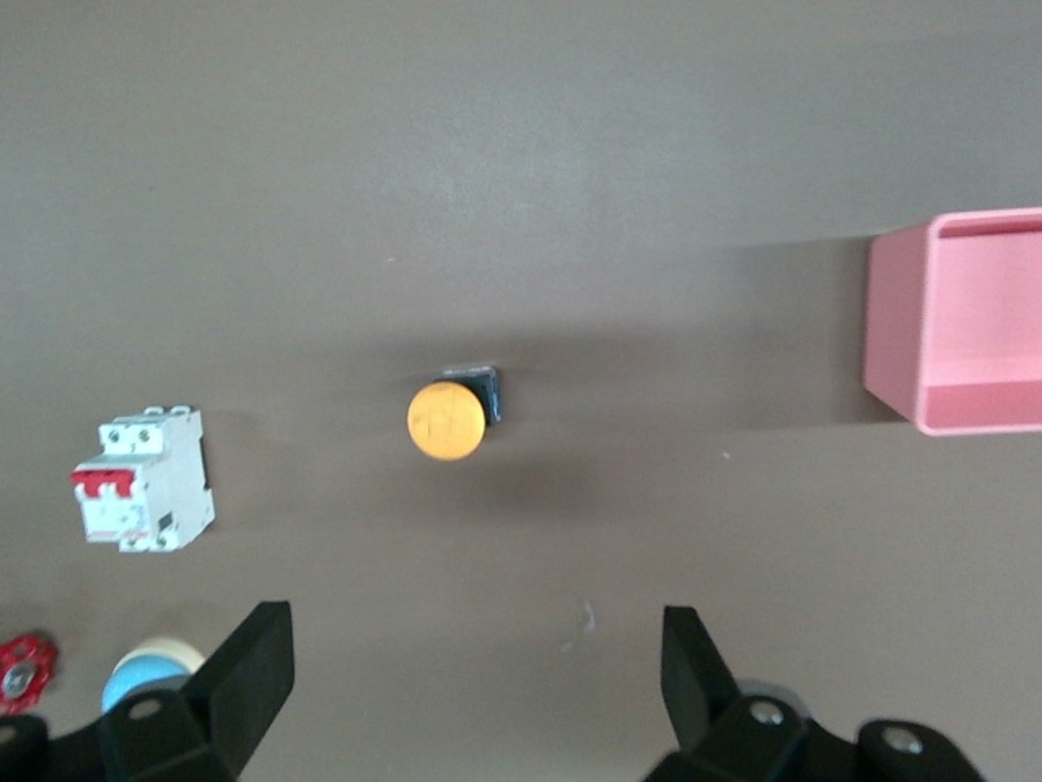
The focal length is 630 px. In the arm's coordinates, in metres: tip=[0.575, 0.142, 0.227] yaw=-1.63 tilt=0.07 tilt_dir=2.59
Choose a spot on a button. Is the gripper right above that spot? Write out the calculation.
Button: pixel (446, 417)
Going straight down, the gripper lands at: (515, 424)
Gap right in the picture ≈ -0.030 m
Gap up in the picture ≈ 0.021 m
Picture right, in the arm's axes = (cos(yaw), sin(yaw)) = (cos(-1.63), sin(-1.63)) = (-0.059, -0.998)
Picture up, in the arm's axes = (-sin(yaw), cos(yaw)) = (0.998, -0.059)
Move = gap right × picture right + gap up × picture up = -0.030 × (-0.059, -0.998) + 0.021 × (0.998, -0.059) = (0.023, 0.029) m
New position = tip + move = (0.575, 0.142) + (0.023, 0.029) = (0.598, 0.171) m
Distance to move = √(0.023² + 0.029²) = 0.037 m
Lined up (within 0.02 m)? 0.037 ≥ 0.02, so no
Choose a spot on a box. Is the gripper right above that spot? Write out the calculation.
Box: pixel (961, 323)
Going straight down, the gripper lands at: (515, 424)
Gap right in the picture ≈ 0.268 m
Gap up in the picture ≈ 0.060 m
Picture right, in the arm's axes = (cos(yaw), sin(yaw)) = (cos(-1.63), sin(-1.63)) = (-0.059, -0.998)
Picture up, in the arm's axes = (-sin(yaw), cos(yaw)) = (0.998, -0.059)
Move = gap right × picture right + gap up × picture up = 0.268 × (-0.059, -0.998) + 0.060 × (0.998, -0.059) = (0.044, -0.271) m
New position = tip + move = (0.575, 0.142) + (0.044, -0.271) = (0.619, -0.129) m
Distance to move = √(0.044² + (-0.271)²) = 0.275 m
Lined up (within 0.02 m)? 0.275 ≥ 0.02, so no
